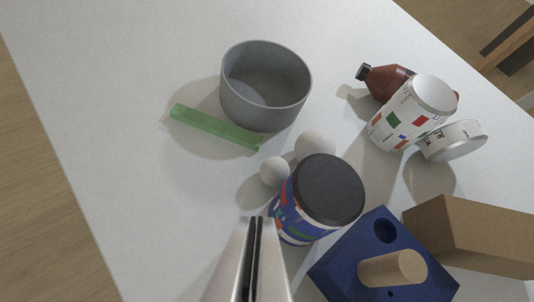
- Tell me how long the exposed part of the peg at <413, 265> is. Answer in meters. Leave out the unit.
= 0.068
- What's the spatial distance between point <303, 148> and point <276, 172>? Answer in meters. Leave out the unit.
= 0.051
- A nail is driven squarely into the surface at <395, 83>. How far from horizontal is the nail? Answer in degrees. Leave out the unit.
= 44
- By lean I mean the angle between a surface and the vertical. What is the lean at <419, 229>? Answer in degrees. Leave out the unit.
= 0
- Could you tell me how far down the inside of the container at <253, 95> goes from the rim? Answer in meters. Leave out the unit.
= 0.056
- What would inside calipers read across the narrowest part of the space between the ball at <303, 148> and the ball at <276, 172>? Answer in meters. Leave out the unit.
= 0.018
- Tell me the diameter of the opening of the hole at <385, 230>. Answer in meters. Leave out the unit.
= 0.030
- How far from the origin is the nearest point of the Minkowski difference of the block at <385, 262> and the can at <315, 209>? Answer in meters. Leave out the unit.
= 0.019
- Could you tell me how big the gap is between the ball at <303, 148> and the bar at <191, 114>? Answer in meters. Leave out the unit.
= 0.045
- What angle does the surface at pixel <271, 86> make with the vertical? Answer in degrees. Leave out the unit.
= 90
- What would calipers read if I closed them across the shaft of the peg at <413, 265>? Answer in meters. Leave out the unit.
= 0.027
